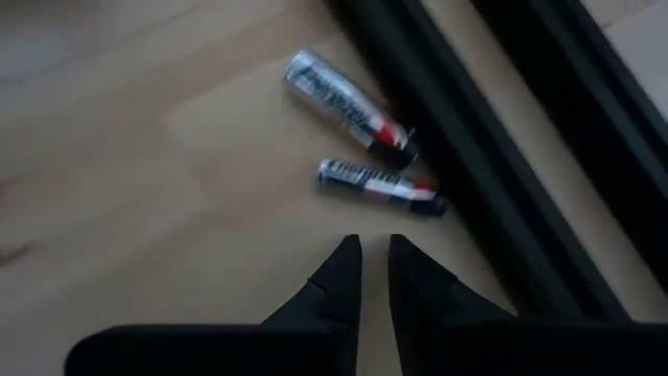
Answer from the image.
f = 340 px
[INFO] lateral correction for the black frame rail at (459,157): Right
[INFO] EE-frame vertical error the black frame rail at (459,157): Up 1 inch
